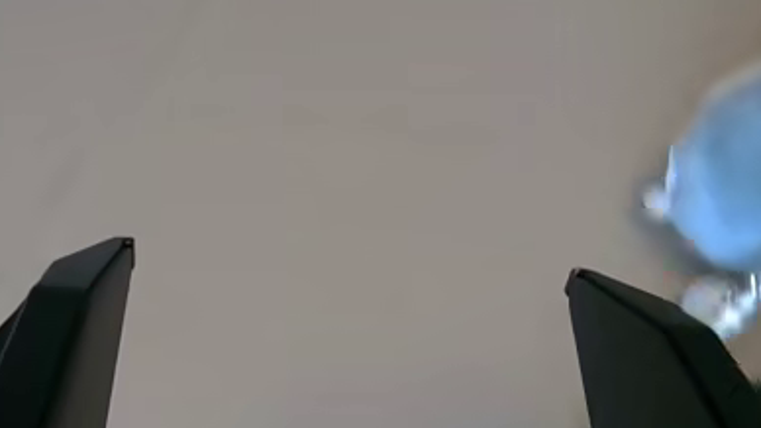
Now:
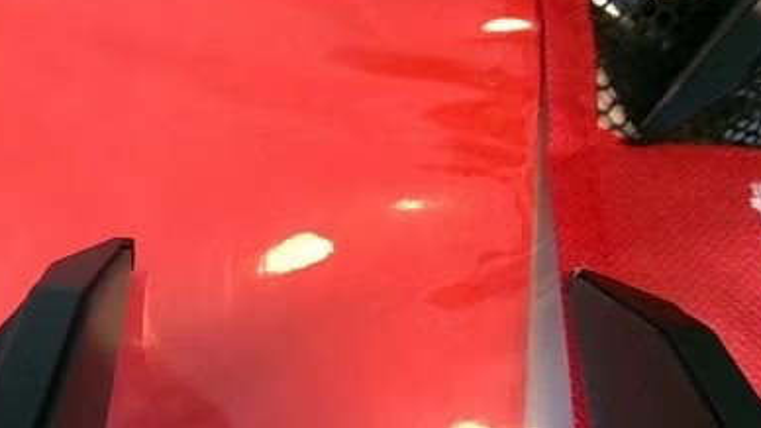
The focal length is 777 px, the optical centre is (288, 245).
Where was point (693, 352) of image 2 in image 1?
on the gripper
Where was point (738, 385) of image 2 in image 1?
on the gripper
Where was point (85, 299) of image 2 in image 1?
on the gripper
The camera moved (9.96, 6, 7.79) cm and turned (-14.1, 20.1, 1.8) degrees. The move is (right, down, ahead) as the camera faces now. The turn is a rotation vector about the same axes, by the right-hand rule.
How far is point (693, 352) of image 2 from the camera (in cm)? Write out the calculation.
Match in image 1: it moves with the camera, so can't triangulate
Depth ≈ 9.5 cm
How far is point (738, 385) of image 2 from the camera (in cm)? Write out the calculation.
Match in image 1: it moves with the camera, so can't triangulate
Depth ≈ 8.9 cm
